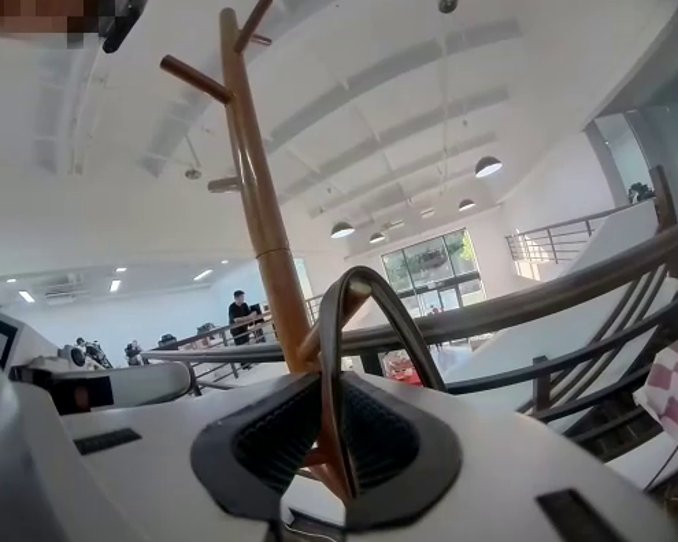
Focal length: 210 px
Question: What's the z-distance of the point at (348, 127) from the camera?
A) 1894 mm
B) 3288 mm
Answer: B)

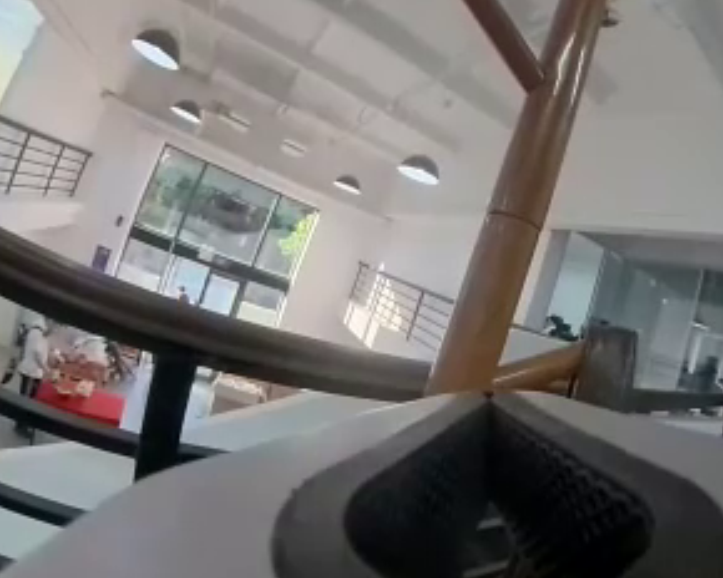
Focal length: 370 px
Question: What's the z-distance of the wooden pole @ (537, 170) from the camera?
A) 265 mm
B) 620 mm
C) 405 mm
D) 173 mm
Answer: D)

